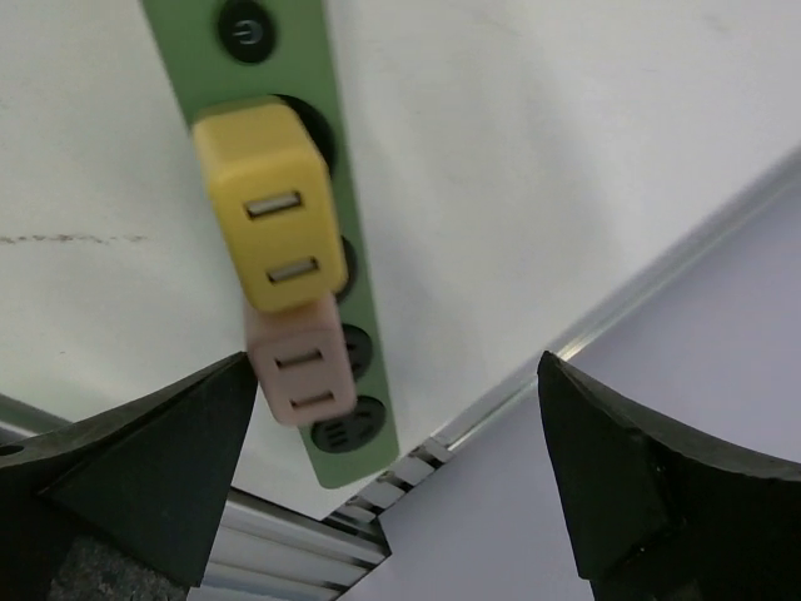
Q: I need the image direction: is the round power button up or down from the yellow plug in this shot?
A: up
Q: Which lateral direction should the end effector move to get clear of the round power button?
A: right
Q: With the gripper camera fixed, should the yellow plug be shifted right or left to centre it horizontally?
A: right
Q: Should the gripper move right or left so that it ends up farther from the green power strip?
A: right
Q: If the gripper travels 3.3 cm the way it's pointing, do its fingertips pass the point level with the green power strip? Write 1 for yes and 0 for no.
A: 0
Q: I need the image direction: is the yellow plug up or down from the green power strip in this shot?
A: down
